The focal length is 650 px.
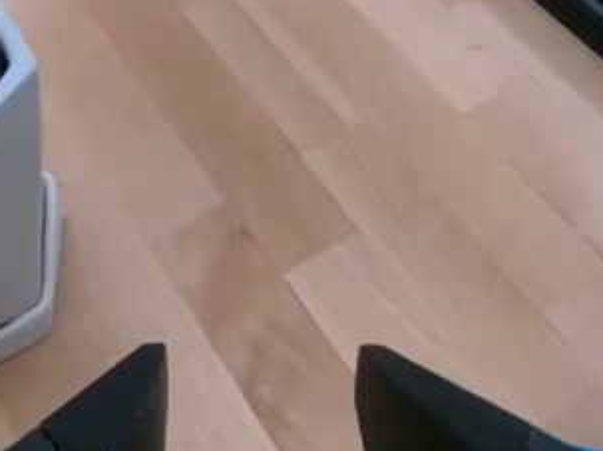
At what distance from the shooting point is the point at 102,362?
0.279m

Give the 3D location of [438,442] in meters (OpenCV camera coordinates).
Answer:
(0.016, 0.026, 0.078)

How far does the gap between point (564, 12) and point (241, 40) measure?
19.6cm

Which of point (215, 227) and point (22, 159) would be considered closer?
point (22, 159)

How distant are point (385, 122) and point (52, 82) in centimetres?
18.8

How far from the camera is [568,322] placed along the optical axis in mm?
322

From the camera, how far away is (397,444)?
0.089m

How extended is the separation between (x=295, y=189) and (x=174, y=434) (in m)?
0.139

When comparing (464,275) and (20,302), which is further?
(464,275)

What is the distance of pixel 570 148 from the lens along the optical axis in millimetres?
375

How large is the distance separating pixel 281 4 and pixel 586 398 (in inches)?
10.78

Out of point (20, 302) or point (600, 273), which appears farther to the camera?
point (600, 273)

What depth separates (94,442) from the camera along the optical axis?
65 mm

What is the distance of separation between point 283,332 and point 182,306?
49 millimetres

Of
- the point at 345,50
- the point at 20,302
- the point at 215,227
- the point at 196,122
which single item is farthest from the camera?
the point at 345,50

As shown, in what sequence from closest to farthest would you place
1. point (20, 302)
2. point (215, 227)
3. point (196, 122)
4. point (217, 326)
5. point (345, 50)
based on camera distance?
point (20, 302) < point (217, 326) < point (215, 227) < point (196, 122) < point (345, 50)

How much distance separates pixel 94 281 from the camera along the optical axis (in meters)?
0.297

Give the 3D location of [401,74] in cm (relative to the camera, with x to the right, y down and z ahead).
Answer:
(5.5, -8.7, 38.7)

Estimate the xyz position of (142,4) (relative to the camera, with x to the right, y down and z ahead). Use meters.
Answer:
(-0.098, -0.135, 0.390)

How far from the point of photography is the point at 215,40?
0.384 m

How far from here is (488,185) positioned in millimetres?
355

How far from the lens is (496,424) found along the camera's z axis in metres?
0.078

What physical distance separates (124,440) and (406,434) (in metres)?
0.038
